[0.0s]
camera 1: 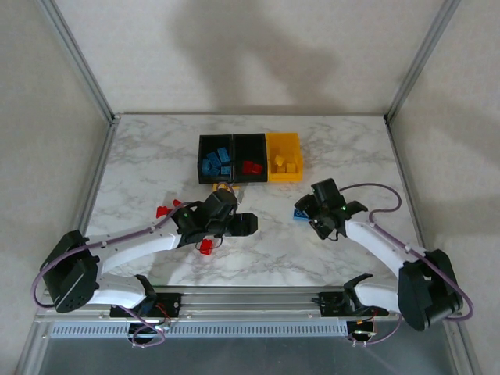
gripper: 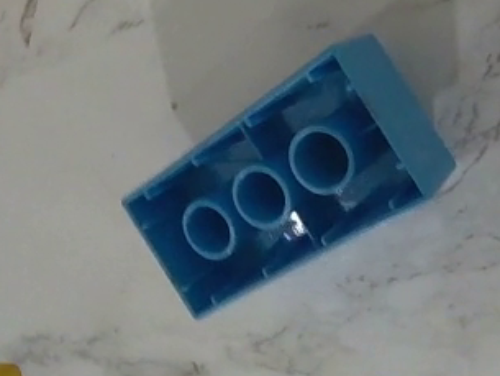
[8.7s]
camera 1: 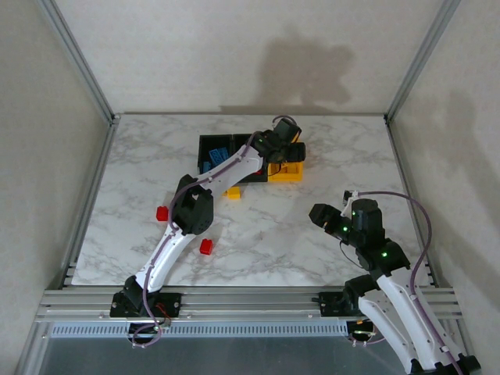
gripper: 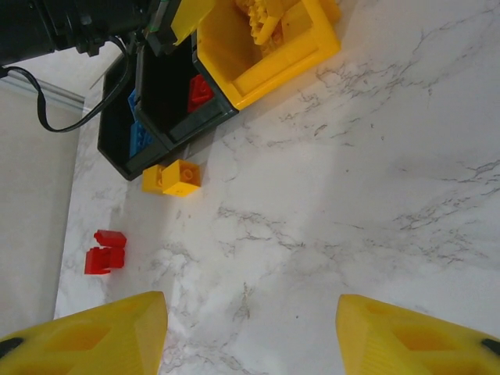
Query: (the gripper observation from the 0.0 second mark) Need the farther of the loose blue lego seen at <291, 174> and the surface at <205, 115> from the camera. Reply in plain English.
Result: Of the loose blue lego seen at <291, 174> and the surface at <205, 115>, the more remote from the camera is the surface at <205, 115>.
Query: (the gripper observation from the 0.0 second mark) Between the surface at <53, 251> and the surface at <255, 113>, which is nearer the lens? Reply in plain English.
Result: Of the two, the surface at <255, 113> and the surface at <53, 251>, the one nearest the camera is the surface at <255, 113>.
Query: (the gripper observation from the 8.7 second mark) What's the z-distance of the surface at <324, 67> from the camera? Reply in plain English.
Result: The z-distance from the camera to the surface at <324, 67> is 11.5 inches.
